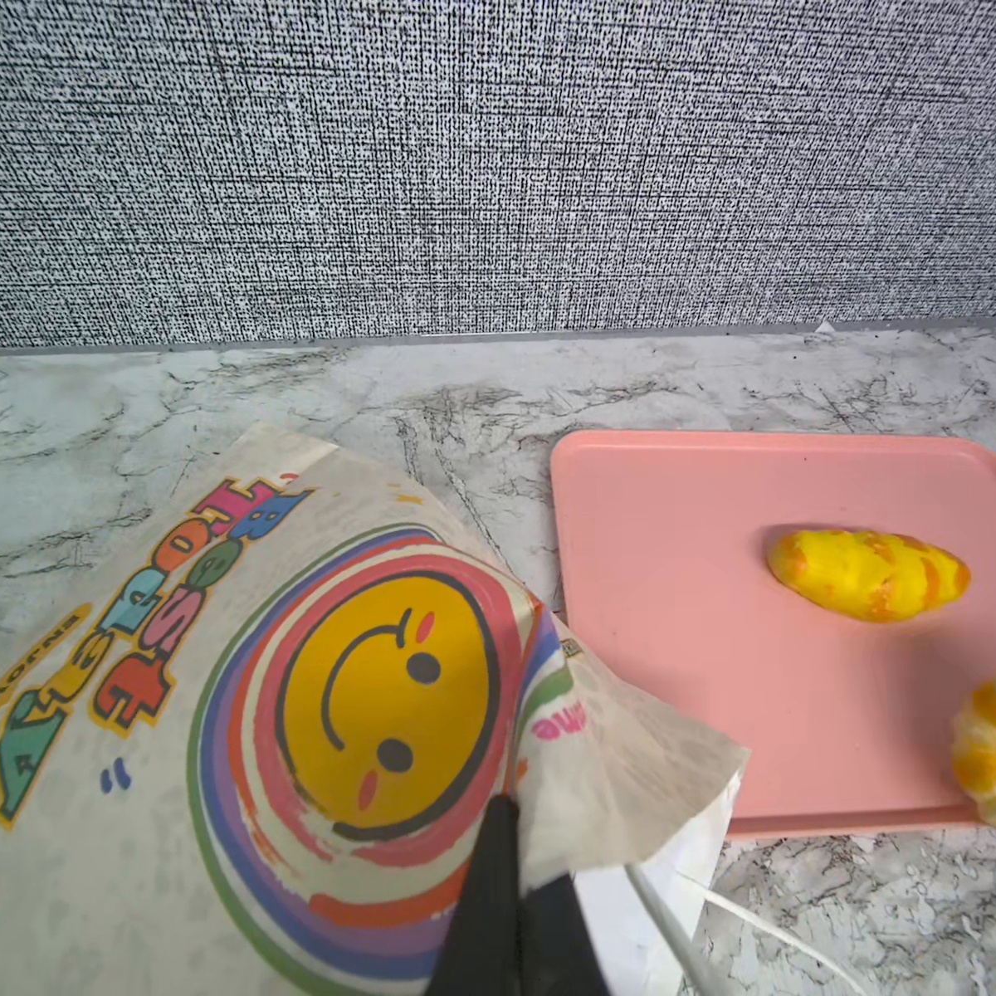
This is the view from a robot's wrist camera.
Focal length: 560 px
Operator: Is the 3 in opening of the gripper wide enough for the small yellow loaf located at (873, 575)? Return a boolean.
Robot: True
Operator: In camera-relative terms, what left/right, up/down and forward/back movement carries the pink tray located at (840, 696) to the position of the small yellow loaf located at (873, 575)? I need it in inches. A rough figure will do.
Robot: 1 in to the right, 3 in up and 0 in forward
